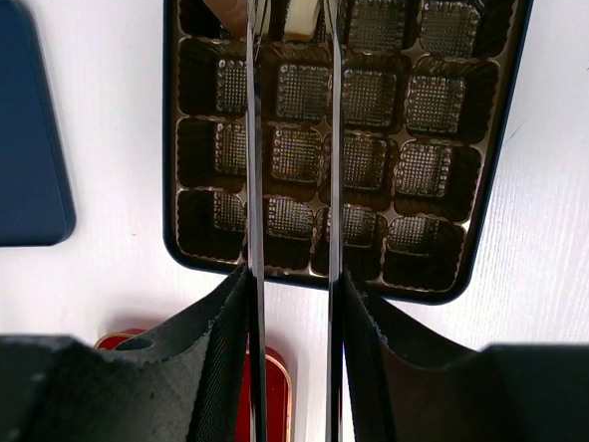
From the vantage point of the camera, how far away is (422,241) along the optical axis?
0.867 ft

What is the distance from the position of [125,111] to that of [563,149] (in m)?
0.295

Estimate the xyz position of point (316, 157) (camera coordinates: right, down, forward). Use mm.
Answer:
(15, -42, 261)

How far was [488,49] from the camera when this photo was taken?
20.8 centimetres

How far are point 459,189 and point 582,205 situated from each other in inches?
3.54

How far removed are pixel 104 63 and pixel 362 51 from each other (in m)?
0.184

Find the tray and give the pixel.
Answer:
(277,411)

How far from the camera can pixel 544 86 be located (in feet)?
0.763

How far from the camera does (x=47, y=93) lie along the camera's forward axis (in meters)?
0.288

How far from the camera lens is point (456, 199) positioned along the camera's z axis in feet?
0.746

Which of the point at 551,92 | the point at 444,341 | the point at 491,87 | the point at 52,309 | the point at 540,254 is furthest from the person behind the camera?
the point at 52,309

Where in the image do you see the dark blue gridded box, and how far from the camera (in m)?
(167, 136), 0.224 m

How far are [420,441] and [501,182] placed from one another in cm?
23.5

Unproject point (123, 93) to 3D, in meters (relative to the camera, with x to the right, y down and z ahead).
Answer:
(-0.122, -0.091, 0.279)

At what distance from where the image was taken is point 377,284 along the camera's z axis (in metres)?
0.226

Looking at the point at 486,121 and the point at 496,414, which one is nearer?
the point at 496,414

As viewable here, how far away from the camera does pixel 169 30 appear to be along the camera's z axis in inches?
8.21

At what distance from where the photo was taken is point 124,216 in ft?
0.996

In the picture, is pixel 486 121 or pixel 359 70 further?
pixel 359 70
